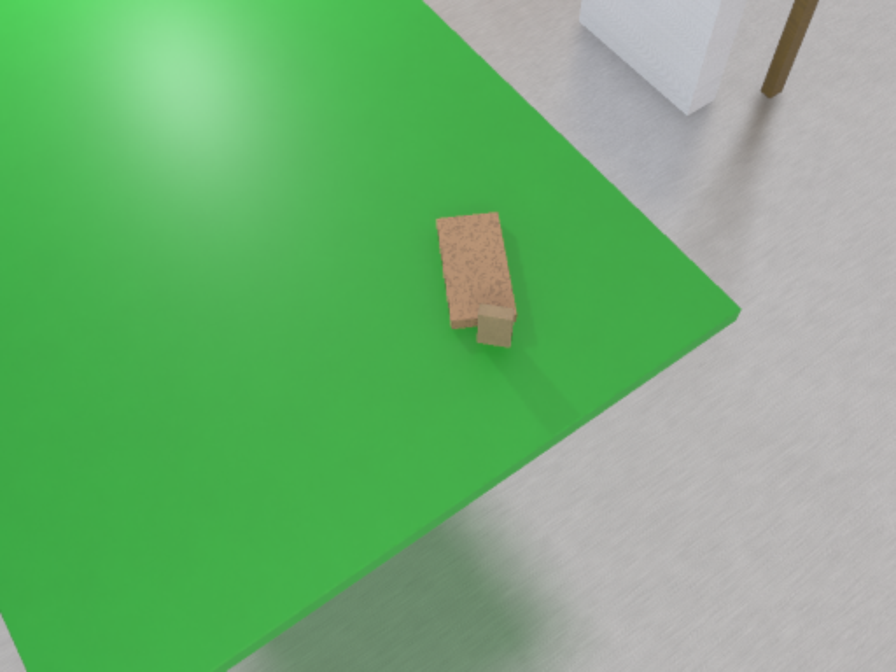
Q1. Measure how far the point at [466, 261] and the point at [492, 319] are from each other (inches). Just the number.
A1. 4.3

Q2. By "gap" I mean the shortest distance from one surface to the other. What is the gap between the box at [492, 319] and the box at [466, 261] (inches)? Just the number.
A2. 0.3

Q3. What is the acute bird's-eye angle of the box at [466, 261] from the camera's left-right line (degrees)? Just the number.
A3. 83

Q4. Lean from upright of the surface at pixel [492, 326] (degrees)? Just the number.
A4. 1

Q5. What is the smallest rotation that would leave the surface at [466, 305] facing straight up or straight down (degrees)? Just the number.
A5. 0

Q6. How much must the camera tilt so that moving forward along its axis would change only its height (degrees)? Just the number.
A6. 30

